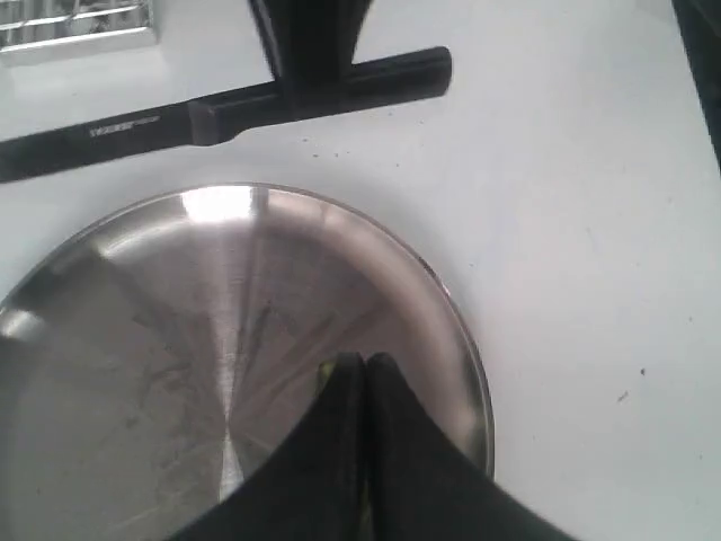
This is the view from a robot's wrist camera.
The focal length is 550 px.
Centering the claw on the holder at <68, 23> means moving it 19.6 cm left and 8.0 cm up.
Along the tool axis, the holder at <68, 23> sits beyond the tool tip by 30.2 cm.
